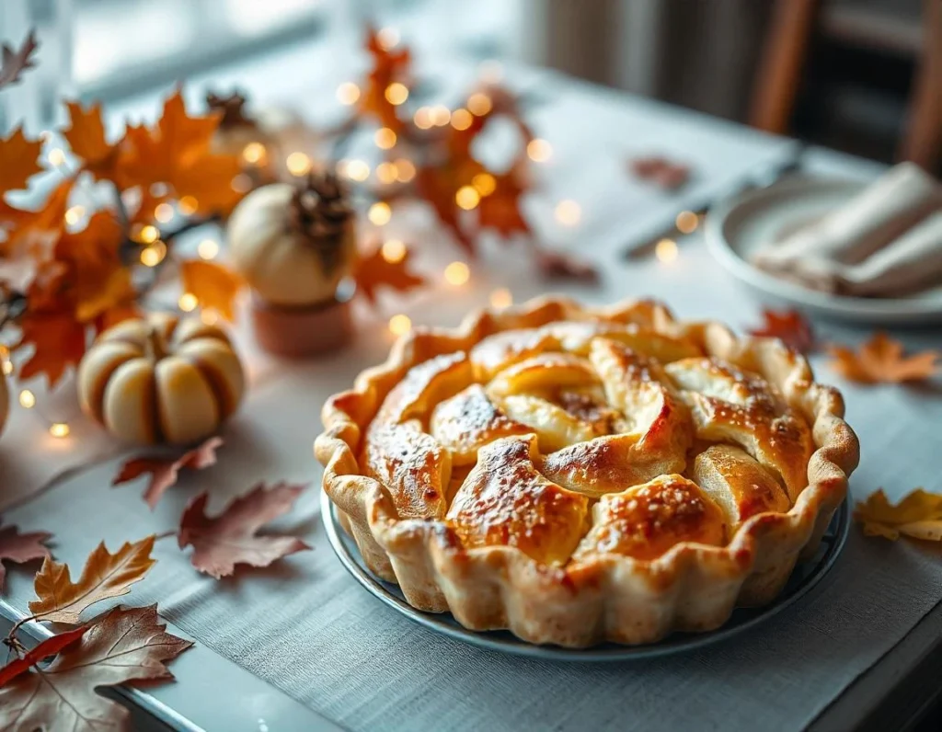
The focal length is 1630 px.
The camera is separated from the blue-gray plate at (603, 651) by 73.2 centimeters.
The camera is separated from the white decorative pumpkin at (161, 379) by 88.1 centimeters.
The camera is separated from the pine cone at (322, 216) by 95.9 centimeters.
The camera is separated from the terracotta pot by 98.1 centimeters.
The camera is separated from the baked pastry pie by 76.8 centimeters.
